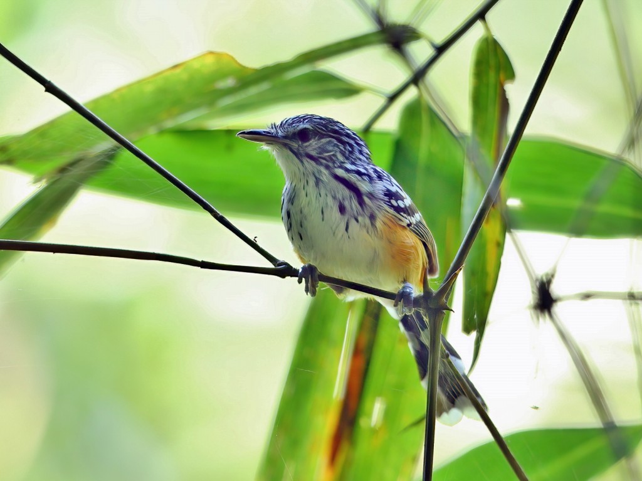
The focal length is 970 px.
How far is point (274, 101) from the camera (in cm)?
26.6
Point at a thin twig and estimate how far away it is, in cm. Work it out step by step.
Pixel: (486, 421)
Opposite edges: (446, 356), (525, 480)
Apparent span = √((525 - 446)² + (480 - 356)²) = 147 px
Physical span ≈ 3.4 cm
Depth = focal length · physical span / apparent span = 970 · 3.4 / 147 = 22.4 cm
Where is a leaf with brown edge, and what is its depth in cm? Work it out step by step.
Pixel: (479, 177)
Opposite edges: (472, 364), (489, 32)
Apparent span = √((489 - 472)² + (364 - 32)²) = 332 px
Physical span ≈ 8.1 cm
Depth = focal length · physical span / apparent span = 970 · 8.1 / 332 = 23.7 cm
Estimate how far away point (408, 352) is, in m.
0.267
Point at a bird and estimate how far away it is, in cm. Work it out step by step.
Pixel: (359, 232)
Opposite edges: (288, 118), (478, 417)
Apparent span = √((478 - 288)² + (417 - 118)²) = 354 px
Physical span ≈ 9.6 cm
Depth = focal length · physical span / apparent span = 970 · 9.6 / 354 = 26.3 cm
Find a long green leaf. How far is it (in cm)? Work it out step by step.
Pixel: (259, 179)
Opposite edges: (21, 165), (641, 192)
Apparent span = √((641 - 21)² + (192 - 165)²) = 621 px
Physical span ≈ 16.8 cm
Depth = focal length · physical span / apparent span = 970 · 16.8 / 621 = 26.2 cm
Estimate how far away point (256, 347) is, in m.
0.291
